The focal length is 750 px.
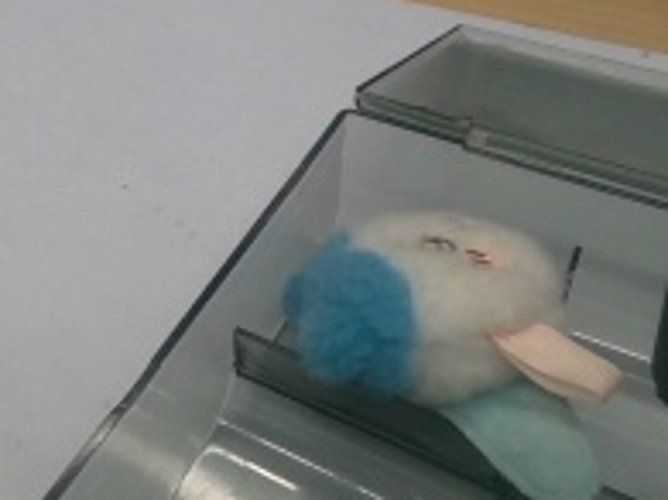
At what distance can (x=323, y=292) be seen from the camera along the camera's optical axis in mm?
151

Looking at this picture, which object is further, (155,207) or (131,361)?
(155,207)

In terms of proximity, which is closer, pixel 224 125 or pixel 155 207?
pixel 155 207

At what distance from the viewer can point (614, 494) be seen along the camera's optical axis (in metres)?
0.14

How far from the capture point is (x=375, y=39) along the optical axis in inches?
11.47

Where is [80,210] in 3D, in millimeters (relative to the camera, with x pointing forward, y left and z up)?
(214, 76, 12)

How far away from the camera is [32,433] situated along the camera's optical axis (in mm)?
164

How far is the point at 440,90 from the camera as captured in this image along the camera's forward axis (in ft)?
0.81

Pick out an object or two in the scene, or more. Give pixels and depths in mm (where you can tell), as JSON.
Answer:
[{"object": "clear box", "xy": [303, 460]}, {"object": "plush toy", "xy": [450, 306], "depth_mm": 142}]

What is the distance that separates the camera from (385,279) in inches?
5.81

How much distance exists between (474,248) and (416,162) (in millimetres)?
37

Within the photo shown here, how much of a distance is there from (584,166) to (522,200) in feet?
0.05

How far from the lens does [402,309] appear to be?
0.469ft

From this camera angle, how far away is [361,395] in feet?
0.52

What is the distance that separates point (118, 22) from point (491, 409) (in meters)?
0.22

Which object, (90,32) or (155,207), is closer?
(155,207)

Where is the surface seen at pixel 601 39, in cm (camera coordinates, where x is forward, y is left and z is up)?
(33.0, -11.0, 8.9)

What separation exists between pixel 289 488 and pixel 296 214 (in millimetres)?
58
